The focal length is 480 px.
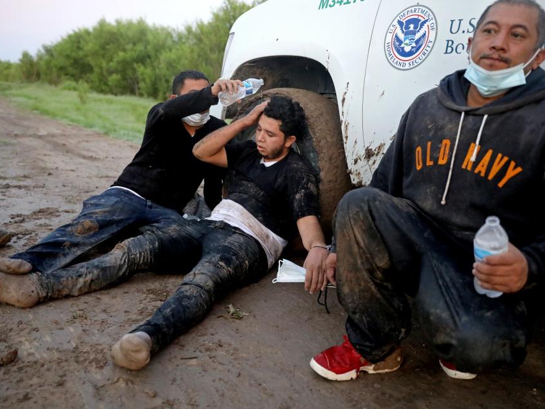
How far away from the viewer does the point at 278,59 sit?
3785mm

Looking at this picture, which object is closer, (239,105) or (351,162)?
(351,162)

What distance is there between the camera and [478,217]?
6.53 ft

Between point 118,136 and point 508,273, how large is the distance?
10173 mm

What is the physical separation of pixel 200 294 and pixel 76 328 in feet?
2.09

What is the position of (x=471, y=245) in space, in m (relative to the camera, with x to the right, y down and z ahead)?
(0.84, 0.17, 2.00)

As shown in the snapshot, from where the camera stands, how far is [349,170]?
305cm

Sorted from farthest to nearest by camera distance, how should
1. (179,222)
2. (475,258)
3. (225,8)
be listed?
1. (225,8)
2. (179,222)
3. (475,258)

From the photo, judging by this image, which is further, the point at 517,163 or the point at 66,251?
the point at 66,251

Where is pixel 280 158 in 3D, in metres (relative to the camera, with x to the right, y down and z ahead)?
(0.05, -0.32, 3.28)

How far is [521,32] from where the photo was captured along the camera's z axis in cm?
192

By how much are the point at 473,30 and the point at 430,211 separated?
97 centimetres

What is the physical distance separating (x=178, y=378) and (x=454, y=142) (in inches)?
61.6

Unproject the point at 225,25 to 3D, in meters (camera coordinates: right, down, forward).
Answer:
(-2.55, -9.67, 25.66)

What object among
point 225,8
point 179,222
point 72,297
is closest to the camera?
point 72,297

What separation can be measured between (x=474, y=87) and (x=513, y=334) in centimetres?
106

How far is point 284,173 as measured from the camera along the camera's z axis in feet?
10.4

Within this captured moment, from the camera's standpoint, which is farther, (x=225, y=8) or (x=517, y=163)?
(x=225, y=8)

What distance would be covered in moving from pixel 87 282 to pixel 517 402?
230cm

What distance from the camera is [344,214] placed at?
208 centimetres

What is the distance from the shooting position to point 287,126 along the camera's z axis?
315 centimetres

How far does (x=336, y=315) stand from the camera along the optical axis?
2732mm

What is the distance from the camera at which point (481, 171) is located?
1960 millimetres
